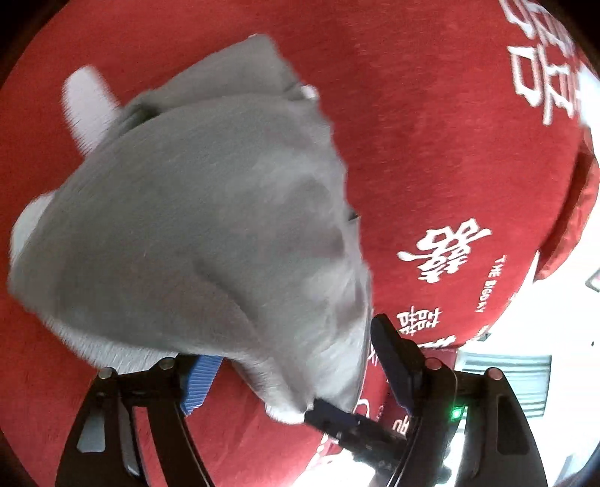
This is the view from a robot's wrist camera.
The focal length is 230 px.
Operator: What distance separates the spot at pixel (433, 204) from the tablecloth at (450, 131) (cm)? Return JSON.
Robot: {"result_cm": 11.2}
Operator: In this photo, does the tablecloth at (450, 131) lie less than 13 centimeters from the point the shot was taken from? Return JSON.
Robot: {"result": false}
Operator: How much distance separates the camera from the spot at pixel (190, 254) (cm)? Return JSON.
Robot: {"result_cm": 9.8}
